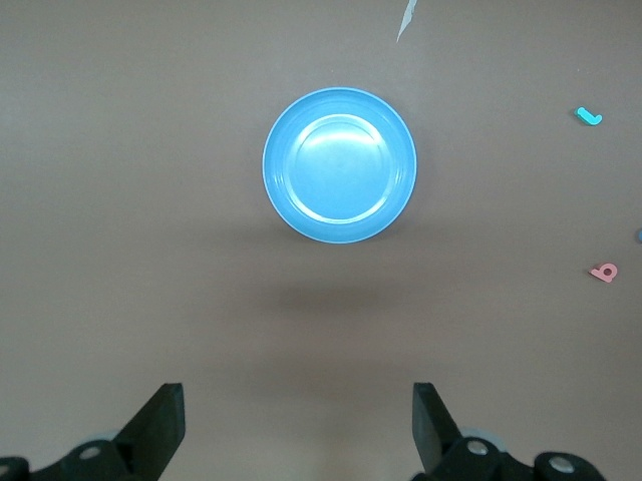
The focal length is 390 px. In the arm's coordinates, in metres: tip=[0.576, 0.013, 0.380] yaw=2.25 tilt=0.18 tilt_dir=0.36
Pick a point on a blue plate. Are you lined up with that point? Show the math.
Blue plate: at (340, 164)
Spot straight below the gripper: (331, 220)
Error right in the image ~ 0.012 m
Error up in the image ~ 0.074 m
Image right, in the arm's axes = (cos(yaw), sin(yaw)) = (cos(2.25), sin(2.25)) = (-0.628, 0.778)
Image up, in the arm's axes = (-sin(yaw), cos(yaw)) = (-0.778, -0.628)
Move = error right * image right + error up * image up = 0.012 * (-0.628, 0.778) + 0.074 * (-0.778, -0.628) = (-0.065, -0.037) m
Target = tip + move = (0.576, 0.013) + (-0.065, -0.037) = (0.511, -0.024) m
Distance to move = sqrt((-0.065)**2 + (-0.037)**2) = 0.075 m
Lined up (within 0.02 m)? 0.075 >= 0.02, so no
